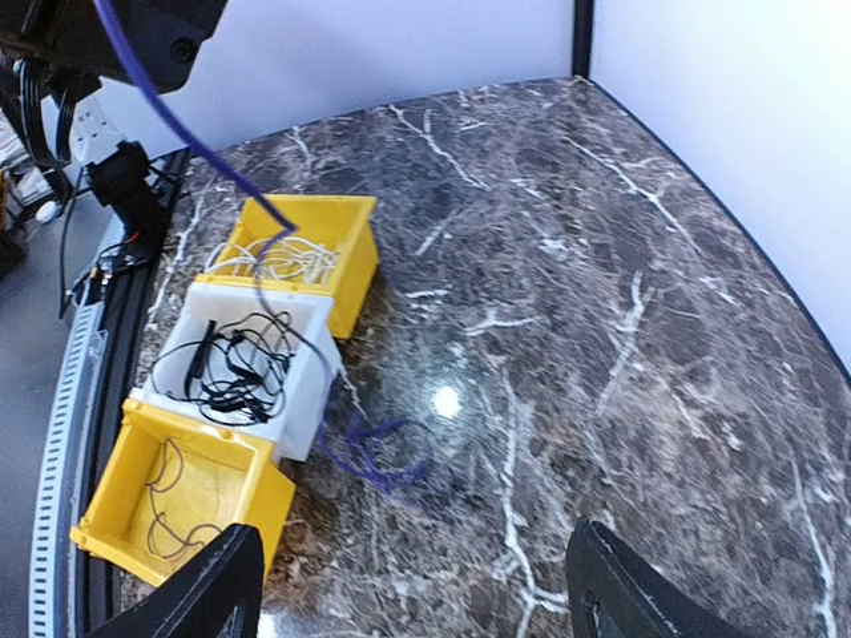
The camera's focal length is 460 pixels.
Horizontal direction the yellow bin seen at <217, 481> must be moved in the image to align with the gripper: right.
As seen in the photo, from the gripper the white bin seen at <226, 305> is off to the left.
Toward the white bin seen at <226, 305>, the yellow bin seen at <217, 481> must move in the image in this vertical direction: up.
